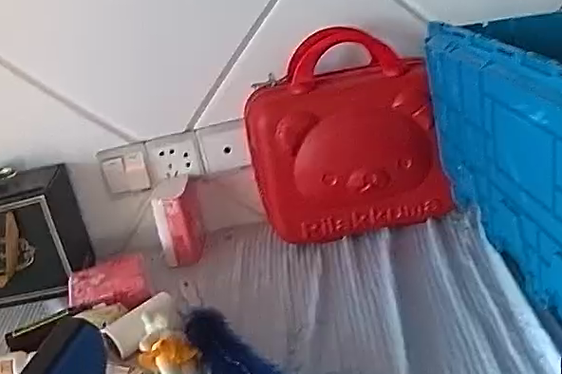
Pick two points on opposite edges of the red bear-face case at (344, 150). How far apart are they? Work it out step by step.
True size ≈ 29.5 cm
Edge pixels: (318, 30), (363, 234)
Size in the image = √((363 - 318)² + (234 - 30)²) = 209 px
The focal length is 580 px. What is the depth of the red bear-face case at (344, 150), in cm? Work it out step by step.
Depth = focal length · true size / size in the image = 580 · 29.5 / 209 = 81.9 cm
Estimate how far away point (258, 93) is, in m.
0.815
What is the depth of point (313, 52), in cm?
79.0
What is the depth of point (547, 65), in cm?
45.5
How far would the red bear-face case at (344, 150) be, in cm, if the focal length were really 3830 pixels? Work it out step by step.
Depth = focal length · true size / size in the image = 3830 · 29.5 / 209 = 540.6 cm
